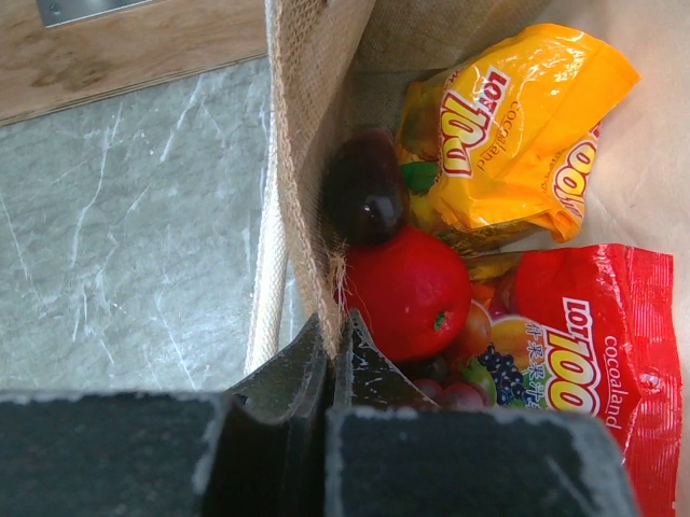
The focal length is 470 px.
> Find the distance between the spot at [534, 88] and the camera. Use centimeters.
23.9 centimeters.
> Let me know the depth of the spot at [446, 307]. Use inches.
9.7 inches.
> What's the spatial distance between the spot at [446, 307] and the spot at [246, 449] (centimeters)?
21.4 centimeters.
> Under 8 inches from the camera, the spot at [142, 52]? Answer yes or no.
No.
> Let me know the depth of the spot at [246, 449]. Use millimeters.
42 millimeters.
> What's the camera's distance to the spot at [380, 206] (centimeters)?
22.6 centimeters.
